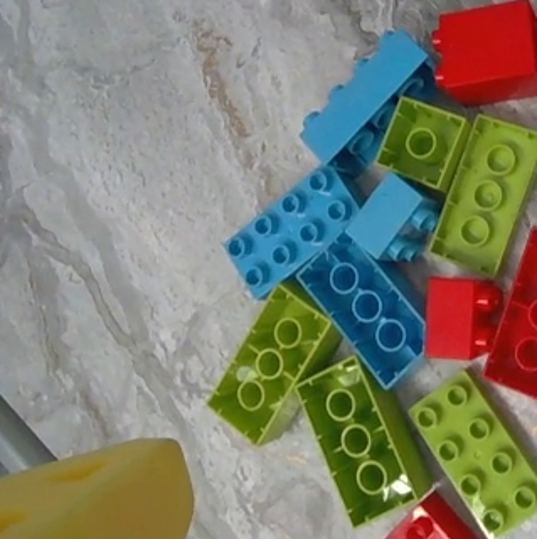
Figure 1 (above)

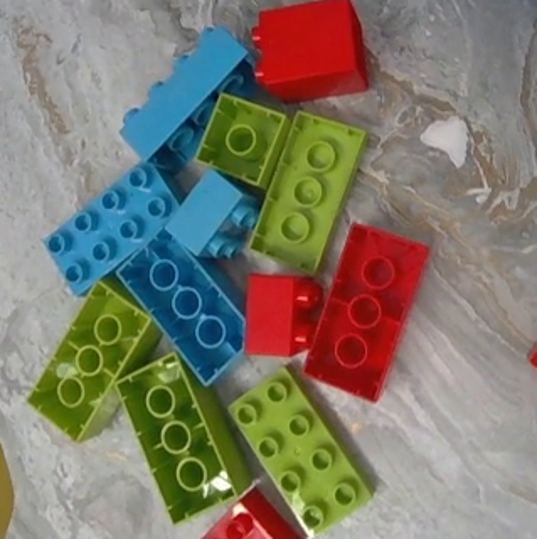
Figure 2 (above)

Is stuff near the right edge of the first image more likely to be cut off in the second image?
No.
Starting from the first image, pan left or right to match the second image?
Right.
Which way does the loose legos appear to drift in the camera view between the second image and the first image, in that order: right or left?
Right.
